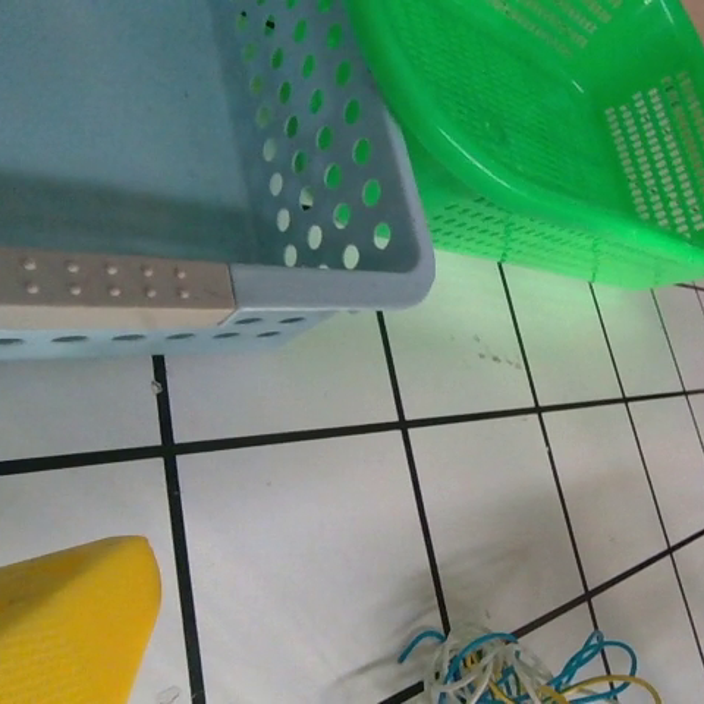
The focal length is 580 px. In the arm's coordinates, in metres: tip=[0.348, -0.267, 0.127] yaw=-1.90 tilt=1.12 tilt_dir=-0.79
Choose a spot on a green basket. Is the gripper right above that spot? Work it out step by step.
Green basket: pixel (577, 150)
Where the gripper would land: (169, 603)
Gap right in the image ~ 0.239 m
Gap up in the image ~ 0.340 m
Image right, in the arm's axes = (cos(yaw), sin(yaw)) = (cos(-1.90), sin(-1.90)) = (-0.323, -0.946)
Image up, in the arm's axes = (-sin(yaw), cos(yaw)) = (0.946, -0.323)
Move = gap right * image right + gap up * image up = 0.239 * (-0.323, -0.946) + 0.340 * (0.946, -0.323) = (0.244, -0.336) m
New position = tip + move = (0.348, -0.267) + (0.244, -0.336) = (0.592, -0.603) m
Distance to move = sqrt(0.244**2 + (-0.336)**2) = 0.415 m
Lined up (within 0.02 m)? 0.415 >= 0.02, so no
